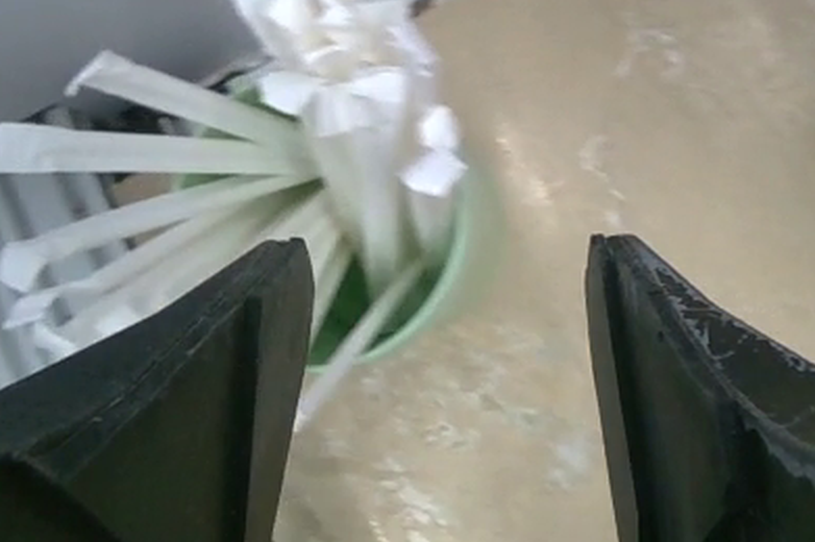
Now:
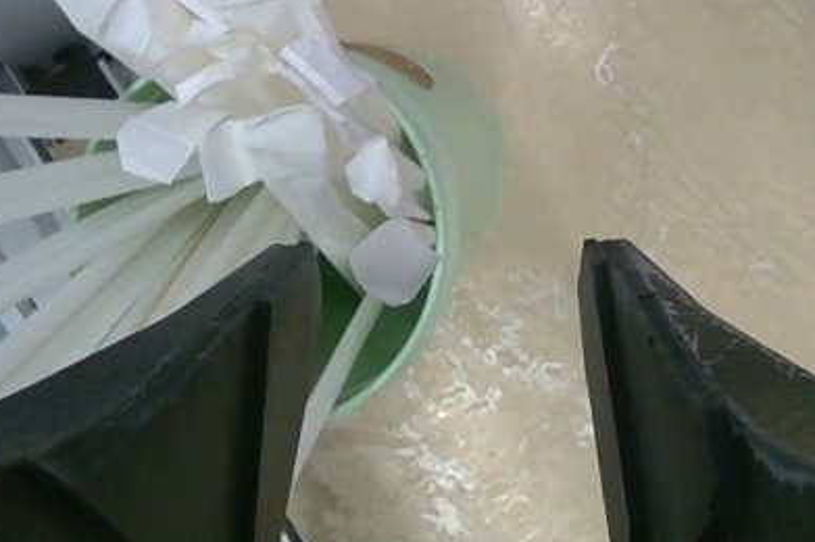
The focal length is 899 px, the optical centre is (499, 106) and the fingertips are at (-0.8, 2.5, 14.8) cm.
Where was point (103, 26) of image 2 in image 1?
[260, 7]
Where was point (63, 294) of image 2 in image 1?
[158, 240]
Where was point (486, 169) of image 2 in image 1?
[488, 227]
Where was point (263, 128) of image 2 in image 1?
[365, 80]
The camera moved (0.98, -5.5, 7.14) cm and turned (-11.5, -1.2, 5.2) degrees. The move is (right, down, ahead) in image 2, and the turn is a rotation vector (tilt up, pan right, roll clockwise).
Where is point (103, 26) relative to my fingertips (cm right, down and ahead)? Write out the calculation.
Match in image 1: (260, 7)
Lens distortion: small
Corrected for the turn = (260, 7) rotated by (11.5, 1.2, -5.2) degrees = (254, -158)
Shift in y = -158 - 26 = -184 px
Pixels from centre = -158 - 106 = -264 px
Depth = (focal length * move down - pixels from centre * move ahead) / shift = (899 * (-5.5) - (-264) * 7.14) / (-184) = (-4944.5 - (-1884.96)) / (-184) = -3059.54 / (-184) = 16.6 cm
Right of the camera = (x - centre x) * depth / focal length = (103 - 499) * 16.6 / 899 = -7.3 cm
Down from the camera = (y - centre y) * depth / focal length = (26 - 106) * 16.6 / 899 = -1.5 cm
Offset = (right, down, depth) - fingertips = (-7.3, -1.5, 16.6) - (-0.8, 2.5, 14.8) = (-6.5, -4.0, 1.8) cm
Would closing now pinch that exact spot? no
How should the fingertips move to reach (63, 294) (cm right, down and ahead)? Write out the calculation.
Match in image 1: (158, 240)
Lens distortion: small
Corrected for the turn = (158, 240) rotated by (11.5, 1.2, -5.2) degrees = (189, 87)
Shift in y = 87 - 294 = -207 px
Pixels from centre = 87 - 106 = -19 px
Depth = (focal length * move down - pixels from centre * move ahead) / shift = (899 * (-5.5) - (-19) * 7.14) / (-207) = (-4944.5 - (-135.66)) / (-207) = -4808.84 / (-207) = 23.2 cm
Right of the camera = (x - centre x) * depth / focal length = (63 - 499) * 23.2 / 899 = -11.3 cm
Down from the camera = (y - centre y) * depth / focal length = (294 - 106) * 23.2 / 899 = 4.9 cm
Offset = (right, down, depth) - fingertips = (-11.3, 4.9, 23.2) - (-0.8, 2.5, 14.8) = (-10.5, 2.4, 8.4) cm
Would closing now pinch that exact spot? no
